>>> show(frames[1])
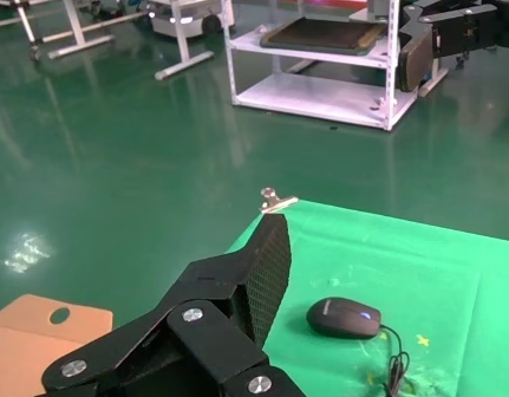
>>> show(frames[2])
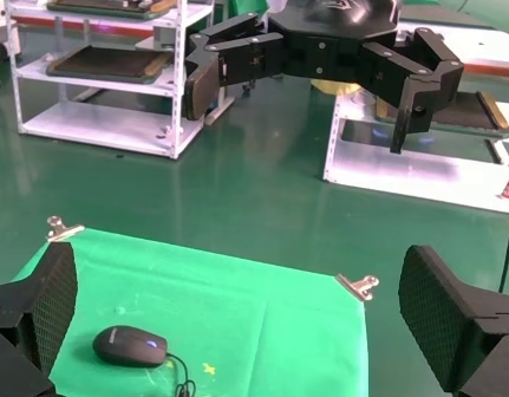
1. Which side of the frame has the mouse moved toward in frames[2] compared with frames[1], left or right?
Left.
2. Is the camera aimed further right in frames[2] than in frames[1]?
Yes.
